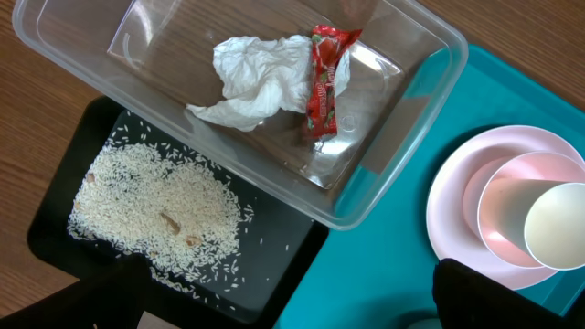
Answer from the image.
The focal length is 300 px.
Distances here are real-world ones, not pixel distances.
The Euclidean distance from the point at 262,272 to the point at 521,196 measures 274 mm.
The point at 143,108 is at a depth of 242 mm.
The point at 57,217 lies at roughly 321 mm from the camera.
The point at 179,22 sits 310 mm from the camera.
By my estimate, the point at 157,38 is 312 mm from the camera.
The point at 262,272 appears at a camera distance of 349 mm.
